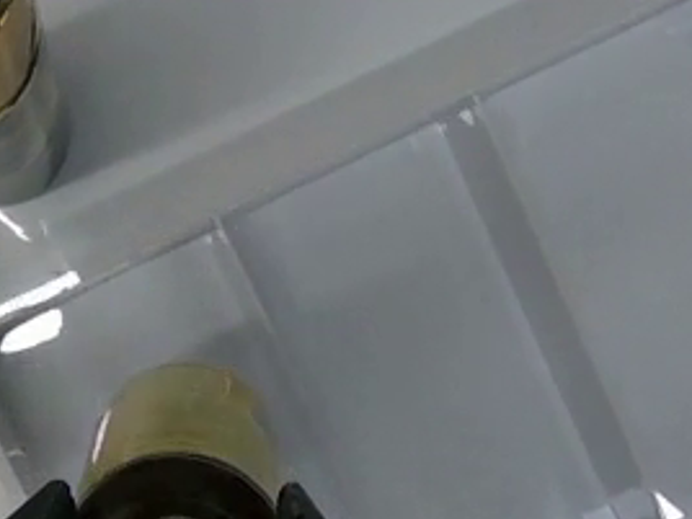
- Please report the distance between the lens and the amber jar at pixel 187,432. Use centimeters.
= 15
- What's the distance to pixel 238,290 from the camera position? Use centimeters.
= 31
- What is the depth value of pixel 174,507? Use centimeters.
= 13
- Tell me the distance between the camera and pixel 662,264. Use centimeters.
= 34
- distance from the amber jar at pixel 187,432 to pixel 238,290? Use centimeters.
= 16
- Need depth of pixel 497,169 from the camera. Use centimeters.
= 33
- So how far away from us is pixel 140,187 in this picture? Use centimeters.
= 30
